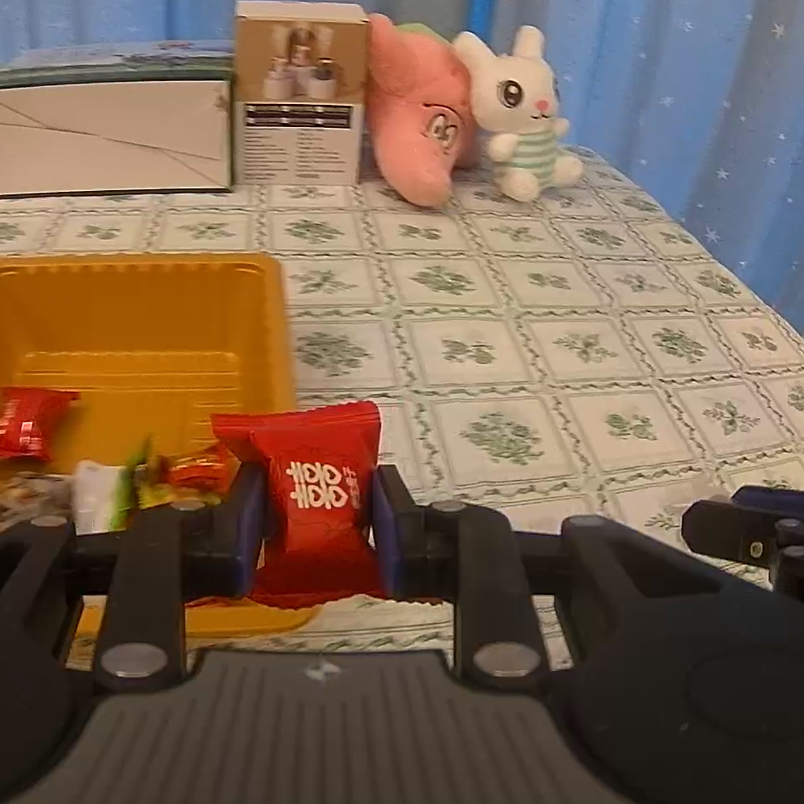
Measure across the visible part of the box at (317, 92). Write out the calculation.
Real size ≈ 13.1 cm
Edges: (235, 91), (364, 93)
Size in pixels = √((364 − 235)² + (93 − 91)²) = 129 px
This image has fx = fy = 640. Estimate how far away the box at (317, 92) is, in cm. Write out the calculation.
Distance = focal length × real size ÷ size in pixels = 640 × 13.1 ÷ 129 = 65.0 cm
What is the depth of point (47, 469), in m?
0.349
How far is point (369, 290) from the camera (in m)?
0.515
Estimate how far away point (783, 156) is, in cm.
79.5
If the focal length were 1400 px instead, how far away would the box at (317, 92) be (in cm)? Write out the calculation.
Distance = focal length × real size ÷ size in pixels = 1400 × 13.1 ÷ 129 = 142.2 cm
